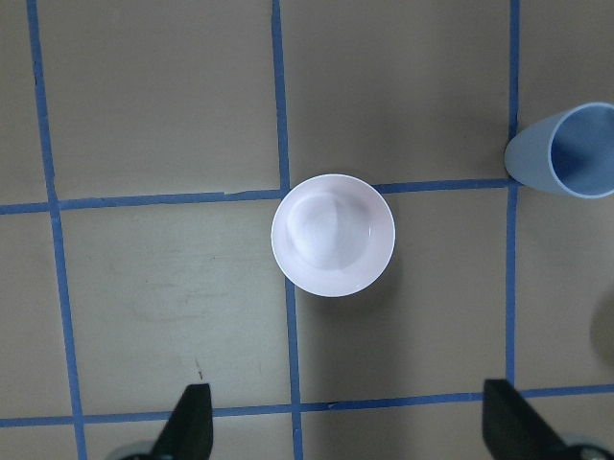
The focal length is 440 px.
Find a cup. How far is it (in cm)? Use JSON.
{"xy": [561, 155], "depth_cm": 45.4}
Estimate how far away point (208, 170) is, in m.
0.462
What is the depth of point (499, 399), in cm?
13.2
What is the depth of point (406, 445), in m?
0.505
